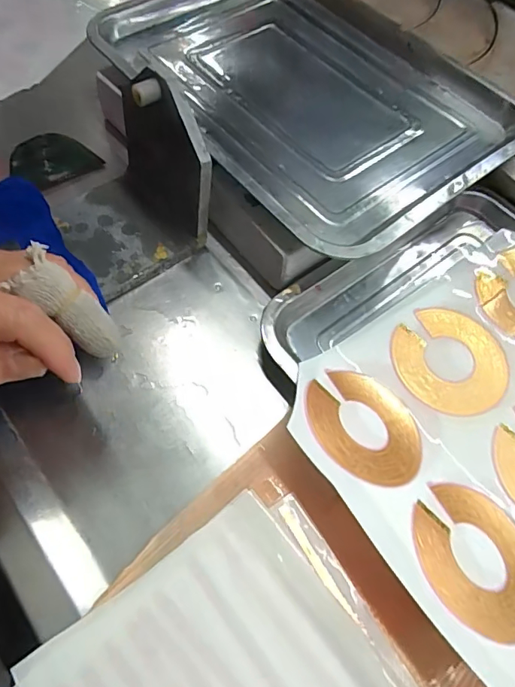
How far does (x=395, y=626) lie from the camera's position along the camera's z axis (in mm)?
292

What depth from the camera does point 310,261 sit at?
368 mm

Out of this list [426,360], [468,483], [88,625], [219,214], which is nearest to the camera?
[88,625]

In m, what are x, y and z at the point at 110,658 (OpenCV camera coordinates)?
(-0.078, 0.165, 0.267)

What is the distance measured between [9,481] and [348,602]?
8.51 inches

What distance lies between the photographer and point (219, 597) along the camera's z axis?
288 millimetres

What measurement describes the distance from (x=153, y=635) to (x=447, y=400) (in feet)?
0.79

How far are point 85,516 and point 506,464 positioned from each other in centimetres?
27.4

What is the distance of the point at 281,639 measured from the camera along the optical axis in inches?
11.20

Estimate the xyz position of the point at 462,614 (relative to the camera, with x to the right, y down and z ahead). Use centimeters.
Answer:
(10.5, 13.8, 27.1)

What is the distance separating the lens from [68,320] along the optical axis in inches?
9.40

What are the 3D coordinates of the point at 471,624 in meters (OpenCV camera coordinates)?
(0.108, 0.142, 0.268)

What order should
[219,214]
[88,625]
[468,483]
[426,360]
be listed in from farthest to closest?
[219,214], [426,360], [468,483], [88,625]

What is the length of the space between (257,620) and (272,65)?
0.46 metres

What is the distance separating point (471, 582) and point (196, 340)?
8.78 inches

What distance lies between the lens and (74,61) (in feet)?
1.62

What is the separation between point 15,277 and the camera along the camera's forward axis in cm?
22.4

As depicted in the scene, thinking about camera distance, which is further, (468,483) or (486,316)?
(486,316)

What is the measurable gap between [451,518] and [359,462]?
0.06 meters

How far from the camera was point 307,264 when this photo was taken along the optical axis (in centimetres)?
36.8

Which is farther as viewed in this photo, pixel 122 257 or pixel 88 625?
pixel 122 257

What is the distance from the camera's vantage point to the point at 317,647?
0.933 feet

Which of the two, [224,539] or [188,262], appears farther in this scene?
[188,262]
